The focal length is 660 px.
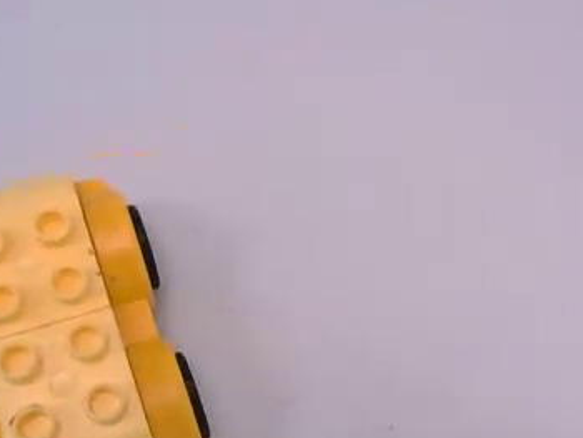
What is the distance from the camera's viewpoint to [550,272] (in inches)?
9.14

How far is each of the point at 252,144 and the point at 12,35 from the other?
0.09 meters

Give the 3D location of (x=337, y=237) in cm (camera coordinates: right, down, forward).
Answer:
(1.6, 0.7, 22.7)

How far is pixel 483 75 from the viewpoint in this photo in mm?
267

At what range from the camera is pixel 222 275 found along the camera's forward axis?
0.704 ft

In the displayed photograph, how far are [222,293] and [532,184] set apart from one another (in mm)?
126

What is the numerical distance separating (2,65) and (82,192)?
73 millimetres

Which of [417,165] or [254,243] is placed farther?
[417,165]

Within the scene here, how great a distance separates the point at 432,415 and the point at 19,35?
0.630 feet

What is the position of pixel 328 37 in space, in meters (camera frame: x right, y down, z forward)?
(0.015, -0.070, 0.263)

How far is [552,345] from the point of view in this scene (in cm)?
22.0

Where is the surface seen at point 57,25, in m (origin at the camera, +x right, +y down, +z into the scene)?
(-0.082, -0.067, 0.248)

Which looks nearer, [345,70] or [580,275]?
[580,275]

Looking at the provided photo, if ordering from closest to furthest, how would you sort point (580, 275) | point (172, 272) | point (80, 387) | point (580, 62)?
point (80, 387)
point (172, 272)
point (580, 275)
point (580, 62)

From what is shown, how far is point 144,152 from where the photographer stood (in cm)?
23.0

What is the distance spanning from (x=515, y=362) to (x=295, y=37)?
147 millimetres

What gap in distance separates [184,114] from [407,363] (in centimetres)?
11.6

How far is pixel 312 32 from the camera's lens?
10.36 inches

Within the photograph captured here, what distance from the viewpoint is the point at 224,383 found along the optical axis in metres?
0.20

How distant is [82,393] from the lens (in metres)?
0.16

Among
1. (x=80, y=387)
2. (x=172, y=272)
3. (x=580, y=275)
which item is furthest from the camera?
(x=580, y=275)

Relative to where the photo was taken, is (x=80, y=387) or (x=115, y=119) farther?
(x=115, y=119)

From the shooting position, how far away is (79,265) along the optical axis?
170 millimetres
